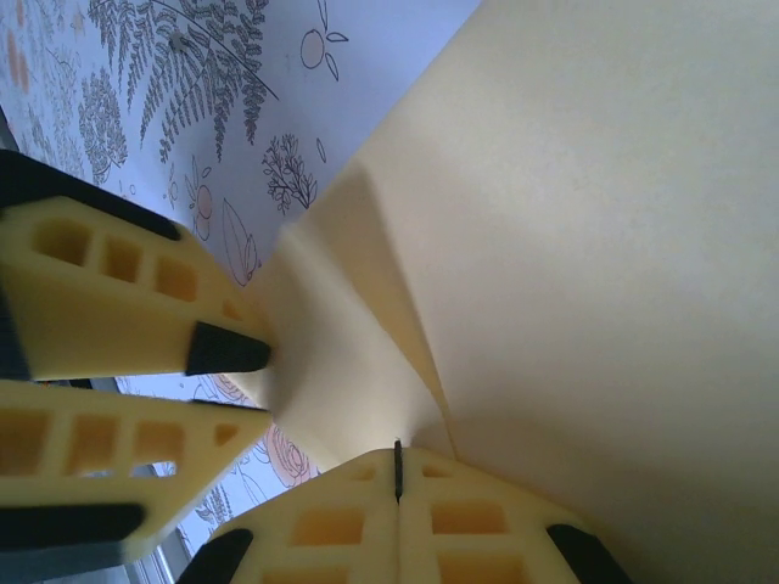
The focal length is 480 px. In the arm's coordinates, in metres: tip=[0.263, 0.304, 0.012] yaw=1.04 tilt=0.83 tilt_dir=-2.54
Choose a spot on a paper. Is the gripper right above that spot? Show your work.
Paper: pixel (584, 243)
Where the gripper would land: (410, 466)
Error right in the image ~ 0.034 m
Error up in the image ~ 0.045 m
Image right, in the arm's axes = (cos(yaw), sin(yaw)) = (cos(1.04), sin(1.04)) = (0.506, 0.862)
Image up, in the arm's axes = (-sin(yaw), cos(yaw)) = (-0.862, 0.506)
Move = error right * image right + error up * image up = 0.034 * (0.506, 0.862) + 0.045 * (-0.862, 0.506) = (-0.022, 0.052) m
Target = tip + move = (0.263, 0.304) + (-0.022, 0.052) = (0.241, 0.356) m
Length of the move = sqrt((-0.022)**2 + 0.052**2) = 0.056 m
Lined up (within 0.02 m)? 0.056 >= 0.02, so no
